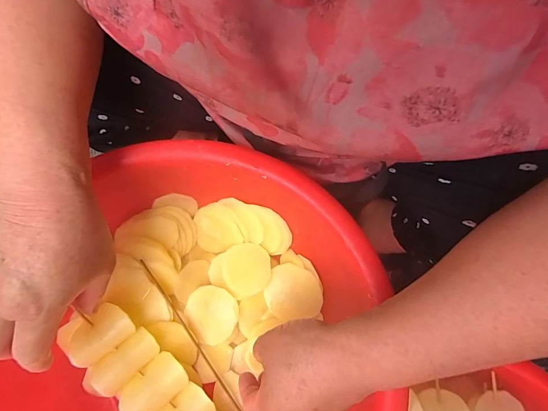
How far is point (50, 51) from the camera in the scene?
0.217 metres

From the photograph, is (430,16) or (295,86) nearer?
(430,16)

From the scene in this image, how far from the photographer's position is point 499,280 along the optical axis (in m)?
0.181

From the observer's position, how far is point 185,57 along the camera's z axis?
181 millimetres

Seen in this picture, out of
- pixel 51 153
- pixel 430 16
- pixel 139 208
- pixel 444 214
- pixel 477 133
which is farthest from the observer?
pixel 139 208

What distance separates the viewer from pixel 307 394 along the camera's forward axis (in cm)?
22.1

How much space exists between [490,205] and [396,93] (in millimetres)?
175

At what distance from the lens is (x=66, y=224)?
0.214m

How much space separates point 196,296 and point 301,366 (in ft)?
0.567

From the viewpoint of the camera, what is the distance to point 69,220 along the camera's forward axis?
0.705ft

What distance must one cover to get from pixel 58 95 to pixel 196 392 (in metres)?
0.287

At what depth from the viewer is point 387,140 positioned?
176 millimetres

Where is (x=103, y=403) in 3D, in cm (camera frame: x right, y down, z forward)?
(-17.7, 20.5, 33.0)

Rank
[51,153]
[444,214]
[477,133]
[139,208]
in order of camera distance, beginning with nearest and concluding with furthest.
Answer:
[477,133]
[51,153]
[444,214]
[139,208]

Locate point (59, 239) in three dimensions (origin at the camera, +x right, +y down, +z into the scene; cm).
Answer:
(-14.3, 2.3, 21.1)

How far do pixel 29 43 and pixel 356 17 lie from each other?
209 mm

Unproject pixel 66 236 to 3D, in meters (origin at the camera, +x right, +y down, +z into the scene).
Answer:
(-0.139, 0.021, 0.213)

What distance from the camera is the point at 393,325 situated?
0.202m

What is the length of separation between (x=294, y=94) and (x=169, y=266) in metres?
0.257

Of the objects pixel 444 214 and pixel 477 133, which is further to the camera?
pixel 444 214

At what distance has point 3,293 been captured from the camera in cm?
19.9

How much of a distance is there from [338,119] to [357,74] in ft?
0.082
